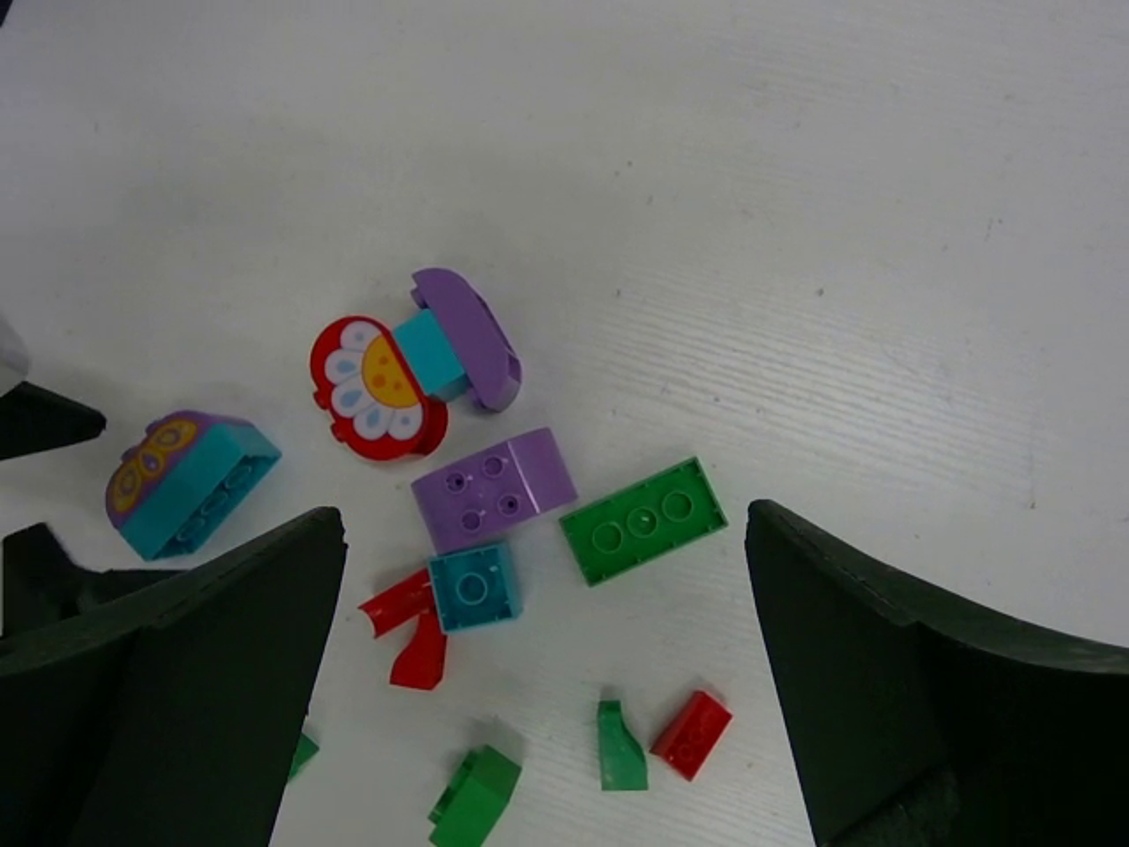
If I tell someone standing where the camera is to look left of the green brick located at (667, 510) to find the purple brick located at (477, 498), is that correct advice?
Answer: yes
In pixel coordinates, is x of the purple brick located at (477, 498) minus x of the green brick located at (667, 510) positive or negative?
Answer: negative
